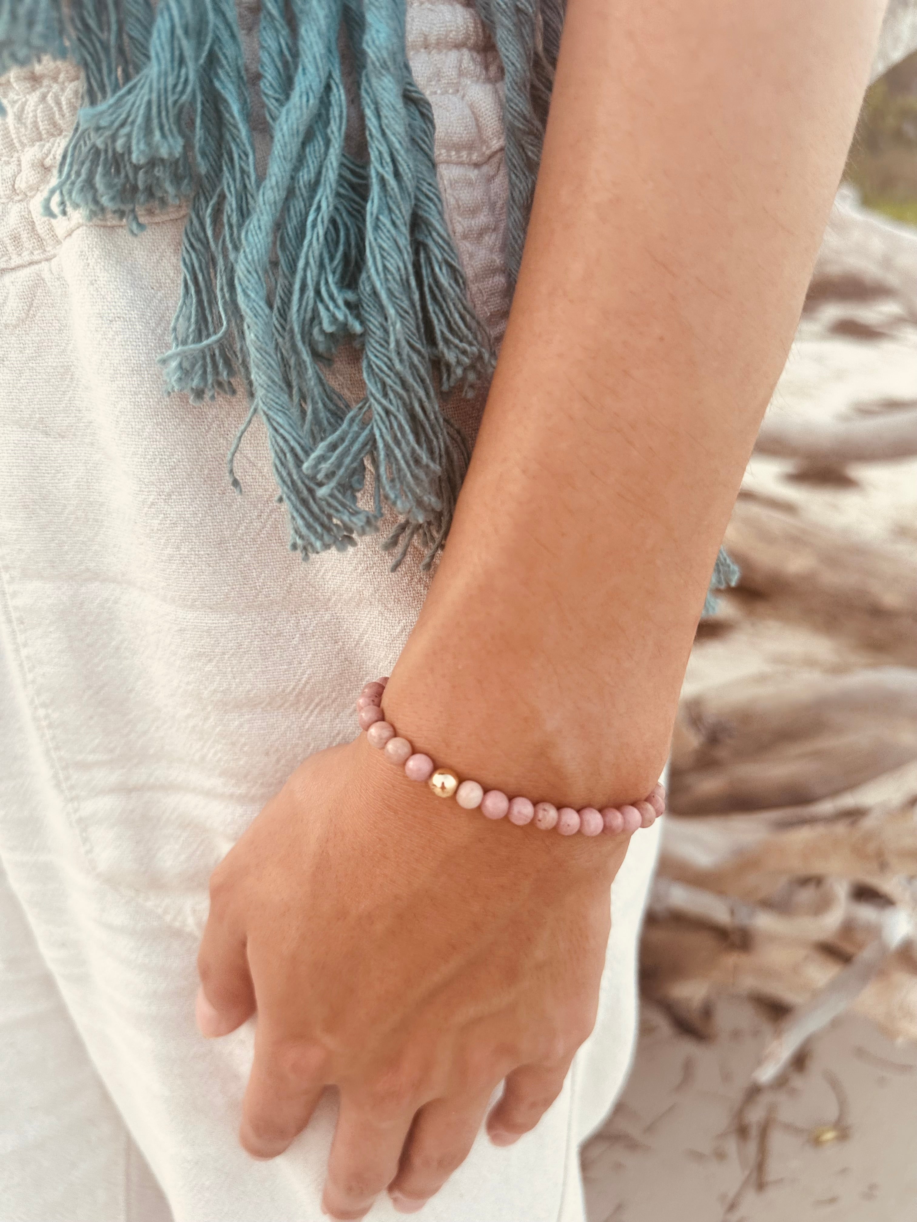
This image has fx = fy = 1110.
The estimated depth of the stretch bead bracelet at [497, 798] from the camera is 213 millimeters.
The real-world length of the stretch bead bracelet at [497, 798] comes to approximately 60 millimeters.
